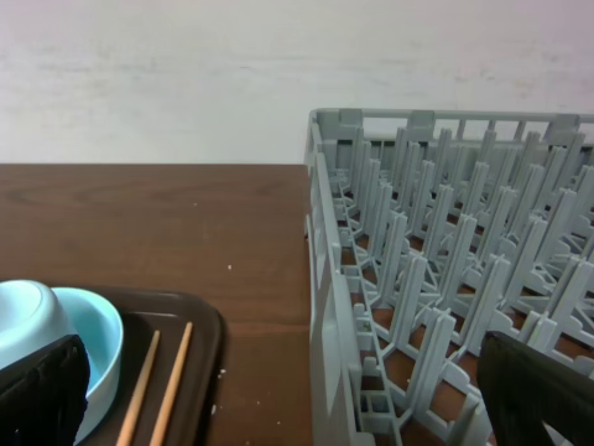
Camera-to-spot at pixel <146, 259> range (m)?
about 0.399 meters
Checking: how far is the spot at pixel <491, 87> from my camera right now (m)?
about 0.583 meters
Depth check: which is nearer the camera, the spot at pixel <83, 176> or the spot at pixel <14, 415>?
the spot at pixel <14, 415>
